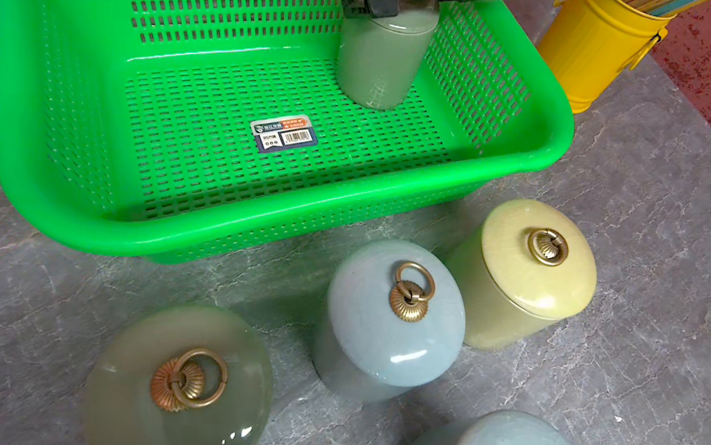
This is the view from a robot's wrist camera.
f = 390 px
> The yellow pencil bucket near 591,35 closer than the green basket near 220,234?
No.
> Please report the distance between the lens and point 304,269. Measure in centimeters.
Roughly 30.4 cm from the viewpoint.
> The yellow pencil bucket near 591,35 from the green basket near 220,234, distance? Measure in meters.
Around 0.415 m.
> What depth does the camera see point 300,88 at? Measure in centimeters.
It's 39.0 cm away.
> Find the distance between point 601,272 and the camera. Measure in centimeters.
Looks like 37.2 cm.
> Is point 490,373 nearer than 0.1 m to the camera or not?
No.
